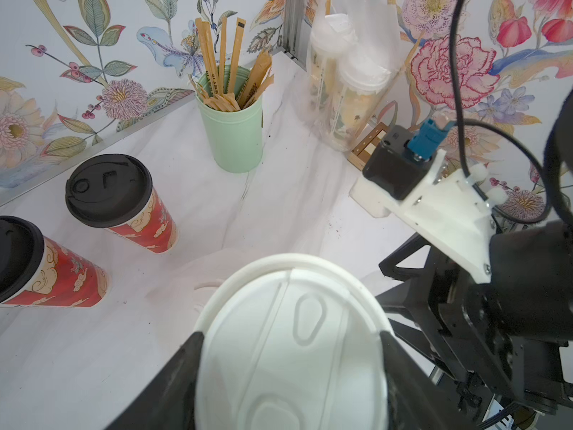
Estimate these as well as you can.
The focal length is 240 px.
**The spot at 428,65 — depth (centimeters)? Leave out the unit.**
48.9

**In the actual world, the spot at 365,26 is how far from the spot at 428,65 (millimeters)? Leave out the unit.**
215

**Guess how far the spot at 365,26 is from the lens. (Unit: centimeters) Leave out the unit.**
36.4

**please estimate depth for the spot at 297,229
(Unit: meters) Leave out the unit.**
0.468

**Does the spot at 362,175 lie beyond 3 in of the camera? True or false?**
true

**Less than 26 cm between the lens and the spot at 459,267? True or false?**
true

